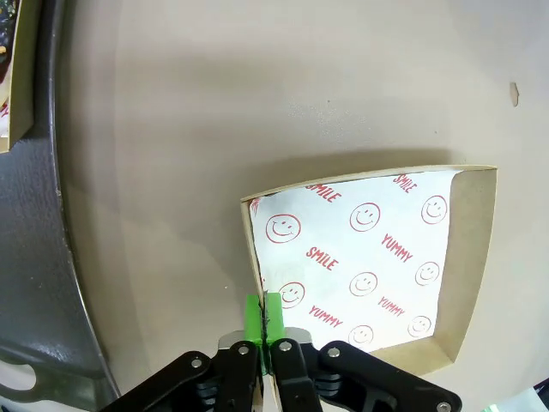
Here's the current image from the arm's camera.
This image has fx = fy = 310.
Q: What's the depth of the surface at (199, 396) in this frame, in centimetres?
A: 9.1cm.
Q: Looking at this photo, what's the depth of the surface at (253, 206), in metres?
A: 0.151m.
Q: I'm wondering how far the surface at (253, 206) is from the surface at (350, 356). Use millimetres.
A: 84mm.
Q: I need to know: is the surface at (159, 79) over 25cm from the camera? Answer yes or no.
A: No.
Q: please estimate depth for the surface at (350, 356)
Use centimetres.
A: 9.5cm.
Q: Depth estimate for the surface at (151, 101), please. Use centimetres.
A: 13.7cm.
